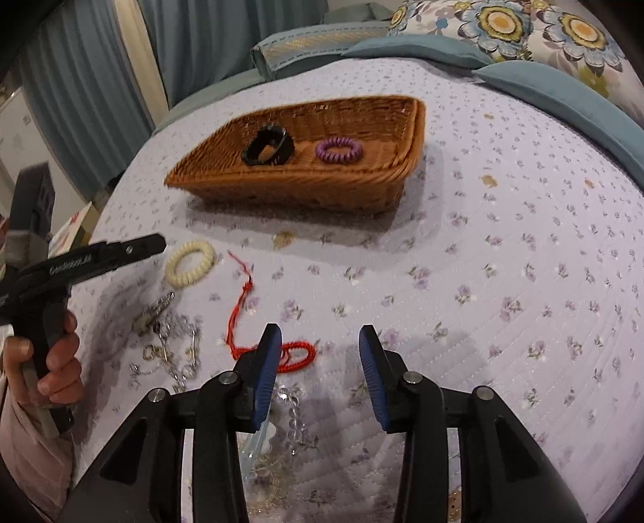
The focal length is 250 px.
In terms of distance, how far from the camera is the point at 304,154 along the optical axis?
28.2 centimetres

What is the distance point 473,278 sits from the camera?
152 mm

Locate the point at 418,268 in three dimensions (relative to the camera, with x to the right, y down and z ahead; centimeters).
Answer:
(7.0, 0.0, 16.9)

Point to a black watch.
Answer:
(267, 147)

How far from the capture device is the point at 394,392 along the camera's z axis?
0.239 ft

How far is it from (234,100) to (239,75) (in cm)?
117.8

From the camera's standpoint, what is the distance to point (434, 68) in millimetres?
494

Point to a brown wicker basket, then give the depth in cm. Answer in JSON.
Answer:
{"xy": [306, 177], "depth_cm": 16.2}

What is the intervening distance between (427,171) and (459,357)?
196mm

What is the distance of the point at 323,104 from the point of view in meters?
0.279

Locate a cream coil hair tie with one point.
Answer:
(190, 263)

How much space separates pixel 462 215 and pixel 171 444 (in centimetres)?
24.1

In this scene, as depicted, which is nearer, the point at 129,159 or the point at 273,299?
the point at 273,299

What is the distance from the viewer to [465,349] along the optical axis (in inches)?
4.91

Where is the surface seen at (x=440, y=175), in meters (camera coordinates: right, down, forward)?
(0.127, -0.098, 0.227)

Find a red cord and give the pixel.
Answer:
(241, 351)

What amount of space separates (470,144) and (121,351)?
494mm

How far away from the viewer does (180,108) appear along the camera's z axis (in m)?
1.162

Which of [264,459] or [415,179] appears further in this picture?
[415,179]

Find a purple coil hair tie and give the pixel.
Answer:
[338, 149]

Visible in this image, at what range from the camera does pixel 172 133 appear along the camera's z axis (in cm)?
61.9

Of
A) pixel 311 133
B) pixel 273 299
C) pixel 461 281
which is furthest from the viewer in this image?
pixel 311 133
